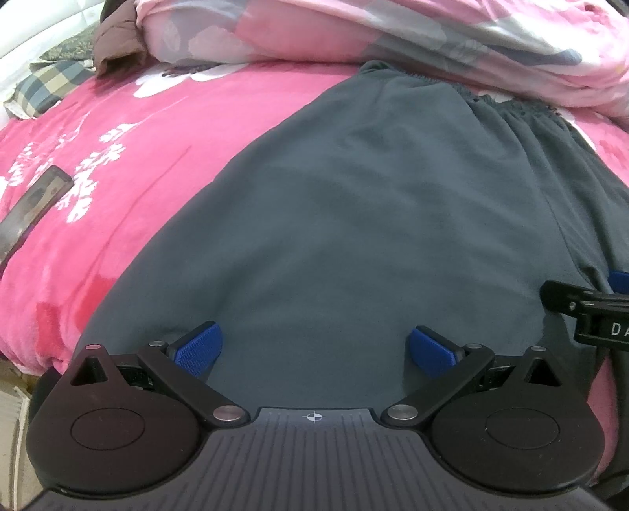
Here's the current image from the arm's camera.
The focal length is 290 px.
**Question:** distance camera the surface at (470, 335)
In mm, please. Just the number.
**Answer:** 138

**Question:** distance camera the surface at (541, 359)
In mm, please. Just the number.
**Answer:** 72

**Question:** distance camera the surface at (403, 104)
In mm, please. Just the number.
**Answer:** 248

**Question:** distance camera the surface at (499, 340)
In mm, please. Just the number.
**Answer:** 134

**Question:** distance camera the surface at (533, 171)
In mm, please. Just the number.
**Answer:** 214

